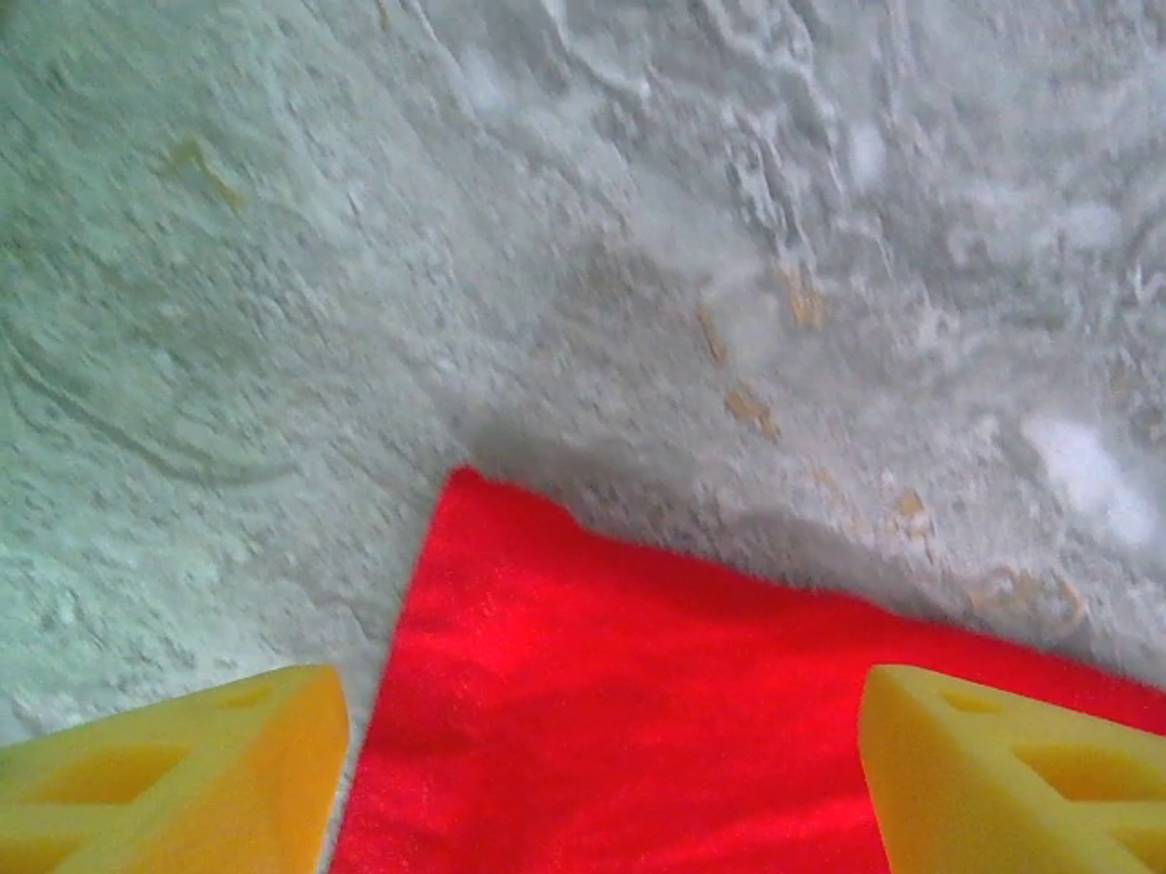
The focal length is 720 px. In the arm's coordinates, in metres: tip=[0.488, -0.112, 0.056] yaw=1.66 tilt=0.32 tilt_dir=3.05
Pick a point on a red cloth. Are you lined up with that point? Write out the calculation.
Red cloth: at (605, 705)
Going straight down, the gripper lands at: (591, 616)
Error right in the image ≈ 0.002 m
Error up in the image ≈ -0.017 m
Image right, in the arm's axes = (cos(yaw), sin(yaw)) = (cos(1.66), sin(1.66)) = (-0.089, 0.996)
Image up, in the arm's axes = (-sin(yaw), cos(yaw)) = (-0.996, -0.089)
Move = error right × image right + error up × image up = 0.002 × (-0.089, 0.996) + (-0.017) × (-0.996, -0.089) = (0.017, 0.004) m
New position = tip + move = (0.488, -0.112) + (0.017, 0.004) = (0.505, -0.108) m
Distance to move = √(0.017² + 0.004²) = 0.017 m
Lined up (within 0.02 m)? 0.017 < 0.02, so yes
